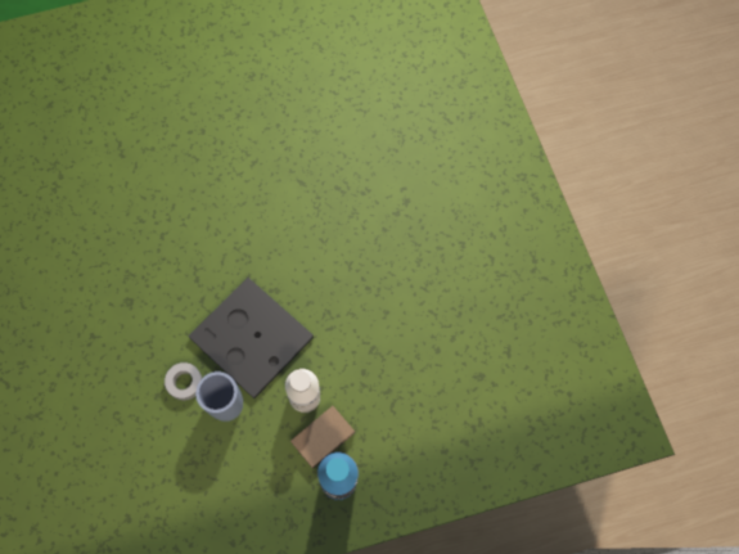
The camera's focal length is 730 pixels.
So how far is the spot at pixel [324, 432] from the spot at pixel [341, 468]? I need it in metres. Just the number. 0.17
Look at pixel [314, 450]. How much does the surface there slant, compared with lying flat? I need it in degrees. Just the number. 0
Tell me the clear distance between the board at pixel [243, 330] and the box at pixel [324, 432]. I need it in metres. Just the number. 0.09
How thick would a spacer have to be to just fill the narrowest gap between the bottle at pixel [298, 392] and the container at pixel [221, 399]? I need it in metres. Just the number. 0.07
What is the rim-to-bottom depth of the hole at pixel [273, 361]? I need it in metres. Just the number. 0.01
